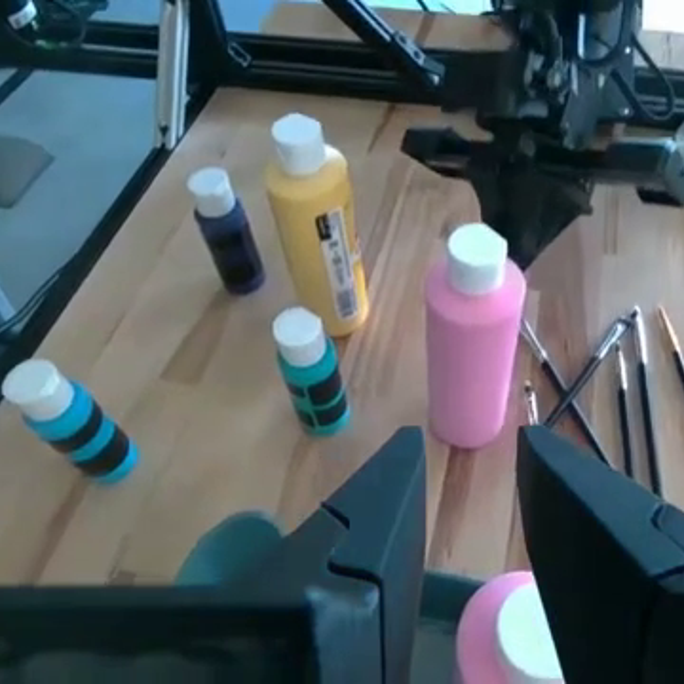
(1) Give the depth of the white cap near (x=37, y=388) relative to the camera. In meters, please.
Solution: Maybe 0.316 meters.
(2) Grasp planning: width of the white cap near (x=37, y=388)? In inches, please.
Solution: 1.3 inches, roughly.
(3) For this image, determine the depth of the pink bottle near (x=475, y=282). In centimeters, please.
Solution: Depth: 28.2 centimeters.
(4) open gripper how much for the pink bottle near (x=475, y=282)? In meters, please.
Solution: It's about 0.045 meters across.
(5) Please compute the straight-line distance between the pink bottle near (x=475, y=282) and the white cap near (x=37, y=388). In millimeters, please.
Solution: ~233 millimeters
